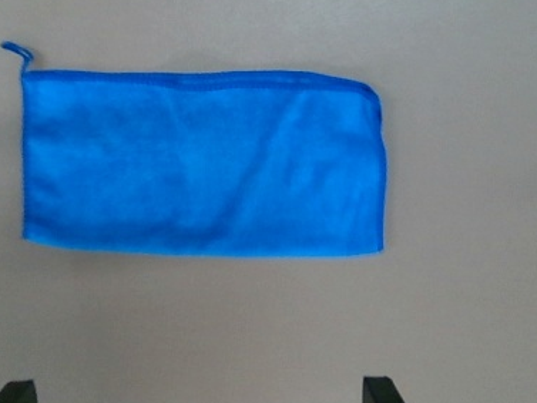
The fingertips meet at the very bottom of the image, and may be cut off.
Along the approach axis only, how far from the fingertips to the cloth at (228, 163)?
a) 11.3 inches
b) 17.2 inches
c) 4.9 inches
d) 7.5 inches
a)
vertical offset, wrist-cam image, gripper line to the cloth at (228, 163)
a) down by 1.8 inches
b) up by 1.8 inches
b)
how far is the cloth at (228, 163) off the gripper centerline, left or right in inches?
right by 0.3 inches
